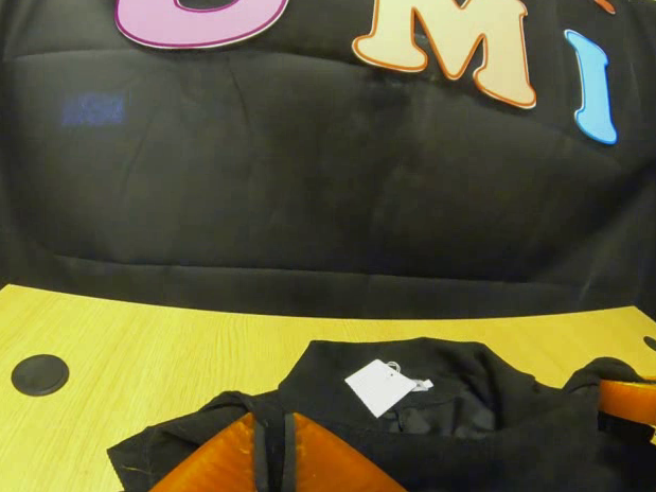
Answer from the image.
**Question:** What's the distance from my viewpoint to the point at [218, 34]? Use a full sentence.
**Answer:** From where the picture was taken, the point at [218, 34] is about 32.4 centimeters away.

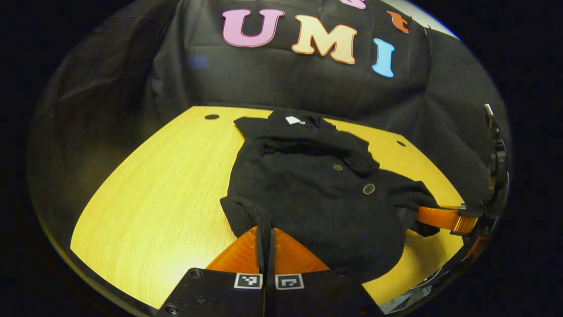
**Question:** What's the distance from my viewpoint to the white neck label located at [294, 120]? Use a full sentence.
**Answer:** From where the picture was taken, the white neck label located at [294, 120] is about 50.3 centimeters away.

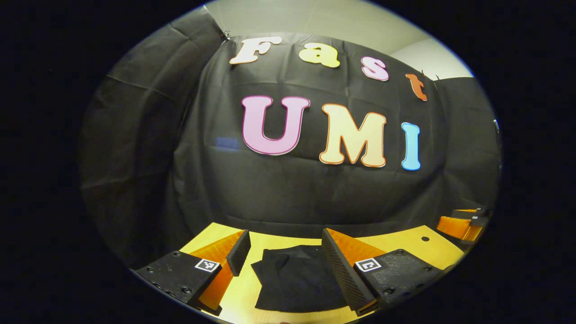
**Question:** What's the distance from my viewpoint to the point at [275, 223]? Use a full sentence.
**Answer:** From where the picture was taken, the point at [275, 223] is about 56.1 centimeters away.

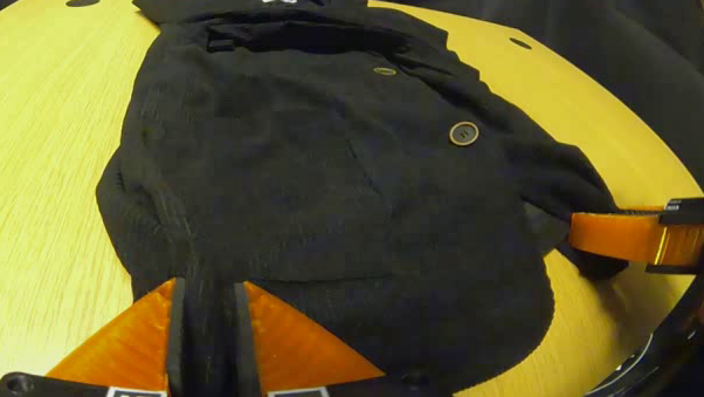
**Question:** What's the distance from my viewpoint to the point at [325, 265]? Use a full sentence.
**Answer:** From where the picture was taken, the point at [325, 265] is about 16.3 centimeters away.

